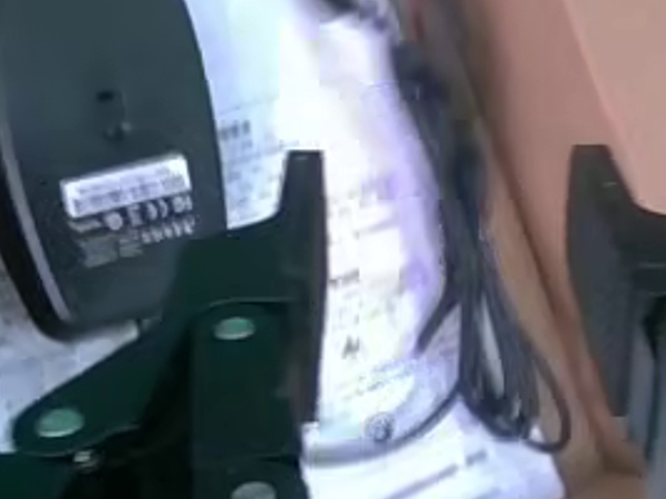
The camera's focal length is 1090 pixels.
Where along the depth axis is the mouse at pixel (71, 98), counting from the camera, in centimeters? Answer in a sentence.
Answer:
The photo places the mouse at pixel (71, 98) at a depth of 24.5 cm.
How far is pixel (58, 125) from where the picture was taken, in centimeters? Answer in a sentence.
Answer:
Seen from the camera, pixel (58, 125) lies at a depth of 24.3 cm.
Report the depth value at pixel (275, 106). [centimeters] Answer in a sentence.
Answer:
From the lens, pixel (275, 106) is about 29.8 cm away.
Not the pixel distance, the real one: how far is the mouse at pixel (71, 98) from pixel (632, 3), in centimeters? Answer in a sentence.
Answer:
The straight-line distance between the mouse at pixel (71, 98) and pixel (632, 3) is 14.9 cm.
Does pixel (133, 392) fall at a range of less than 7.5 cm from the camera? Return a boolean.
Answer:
False
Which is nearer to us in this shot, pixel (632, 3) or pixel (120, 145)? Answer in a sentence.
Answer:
Checking pixel (632, 3) against pixel (120, 145), the one with less depth is pixel (120, 145).
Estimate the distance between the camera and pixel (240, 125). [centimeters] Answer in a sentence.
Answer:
Relative to the camera, pixel (240, 125) sits at a depth of 29.4 cm.
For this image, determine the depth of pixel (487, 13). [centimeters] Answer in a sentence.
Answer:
Pixel (487, 13) has a depth from the camera of 30.5 cm.
